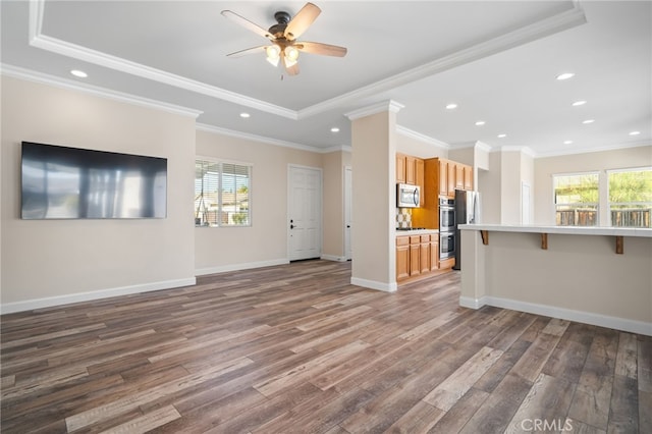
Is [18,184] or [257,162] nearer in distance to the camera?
[18,184]

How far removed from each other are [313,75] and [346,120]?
163cm

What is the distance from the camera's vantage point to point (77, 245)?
160 inches

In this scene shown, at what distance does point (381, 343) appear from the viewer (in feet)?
9.18

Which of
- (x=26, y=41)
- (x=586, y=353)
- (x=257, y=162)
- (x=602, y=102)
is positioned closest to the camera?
(x=586, y=353)

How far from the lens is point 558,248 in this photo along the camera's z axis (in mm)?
3422

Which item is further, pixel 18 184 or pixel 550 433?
pixel 18 184

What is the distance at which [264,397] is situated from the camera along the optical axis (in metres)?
1.99

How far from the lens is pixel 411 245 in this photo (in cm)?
529

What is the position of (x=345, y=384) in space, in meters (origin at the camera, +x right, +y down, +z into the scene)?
(0.14, 1.18, 2.14)

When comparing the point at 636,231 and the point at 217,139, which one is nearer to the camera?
the point at 636,231

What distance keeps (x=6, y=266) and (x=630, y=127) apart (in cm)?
1066

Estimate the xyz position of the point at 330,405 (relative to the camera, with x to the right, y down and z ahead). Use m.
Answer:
(0.03, 1.19, 1.90)

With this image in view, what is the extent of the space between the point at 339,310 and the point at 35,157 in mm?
4205

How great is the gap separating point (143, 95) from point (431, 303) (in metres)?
5.05

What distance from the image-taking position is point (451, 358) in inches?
98.9

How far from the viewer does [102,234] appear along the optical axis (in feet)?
14.0

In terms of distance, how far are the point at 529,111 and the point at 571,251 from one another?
9.77ft

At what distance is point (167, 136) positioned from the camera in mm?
4871

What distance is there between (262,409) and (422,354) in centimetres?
142

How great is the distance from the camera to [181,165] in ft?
16.5

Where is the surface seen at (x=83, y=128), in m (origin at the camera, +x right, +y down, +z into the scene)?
(-3.31, -1.20, 4.13)

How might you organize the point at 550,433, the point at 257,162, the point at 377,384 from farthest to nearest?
1. the point at 257,162
2. the point at 377,384
3. the point at 550,433
